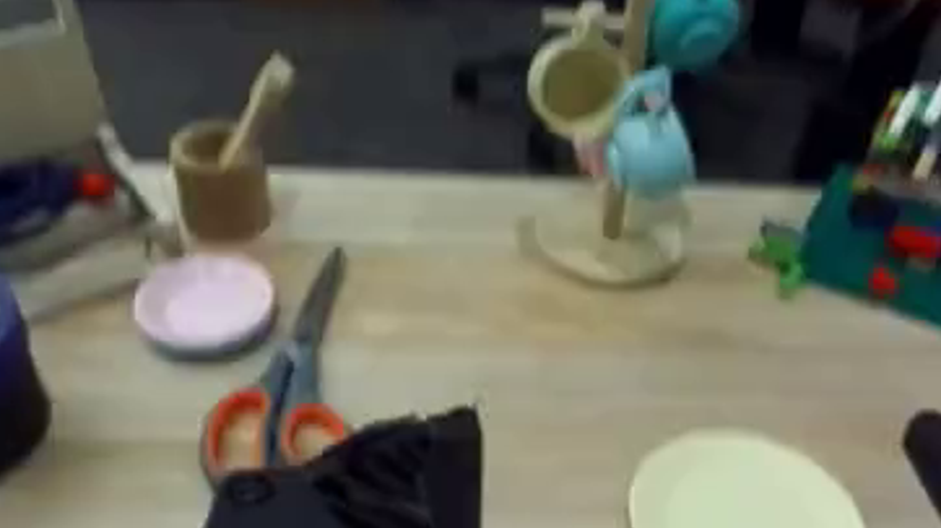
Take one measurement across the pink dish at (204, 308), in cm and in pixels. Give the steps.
Real span ≈ 8.0 cm
Edges: (133, 305), (274, 305)
Apparent span = 274 − 133 = 141 px
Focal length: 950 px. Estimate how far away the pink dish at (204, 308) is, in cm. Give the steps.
Distance from the camera = focal length × real span / apparent span = 950 × 8.0 / 141 = 53.9 cm
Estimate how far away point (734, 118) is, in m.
2.59
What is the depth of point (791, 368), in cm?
56.0
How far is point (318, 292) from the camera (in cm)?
58.3
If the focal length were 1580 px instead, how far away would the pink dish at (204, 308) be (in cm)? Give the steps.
Distance from the camera = focal length × real span / apparent span = 1580 × 8.0 / 141 = 89.6 cm
